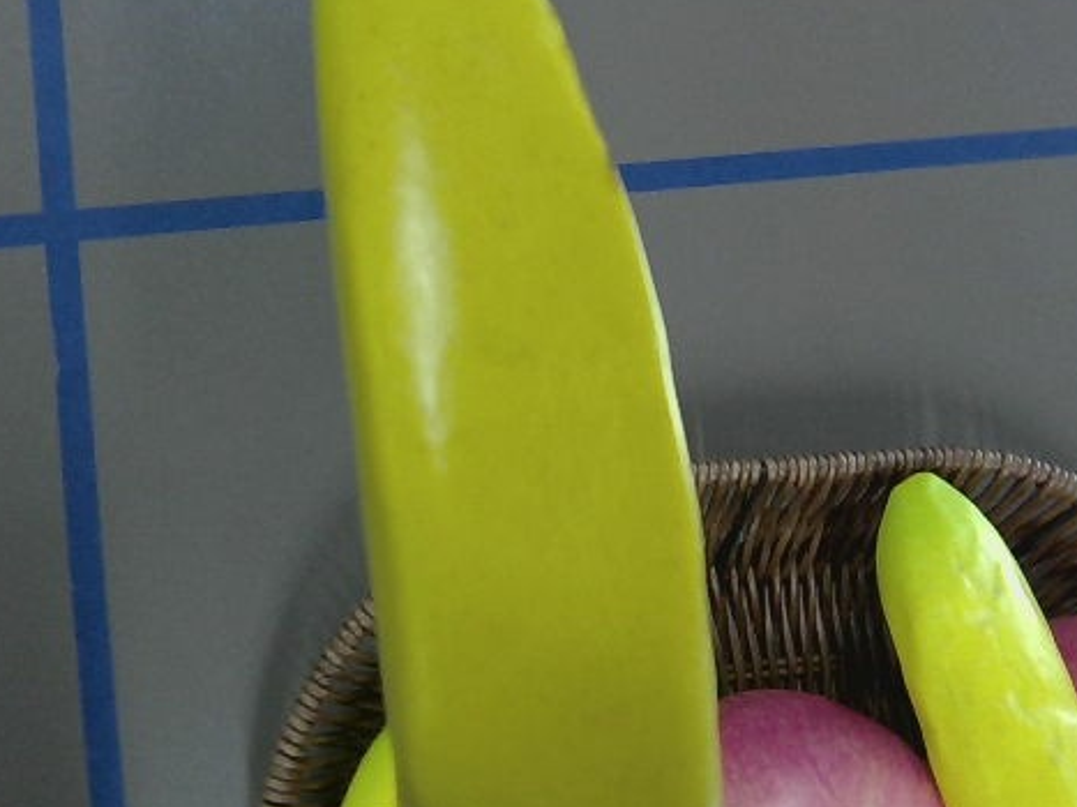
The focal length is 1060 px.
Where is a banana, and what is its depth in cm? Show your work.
Position in the image: (1013, 750)
Edges: (919, 715), (1058, 652)
Apparent span = sqrt((1058 - 919)^2 + (715 - 652)^2) = 153 px
Real span: about 3.7 cm
Depth = focal length * real span / apparent span = 1060 * 3.7 / 153 = 25.6 cm
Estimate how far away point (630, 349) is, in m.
0.112
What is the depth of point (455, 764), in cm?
10.8
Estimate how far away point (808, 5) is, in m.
0.378
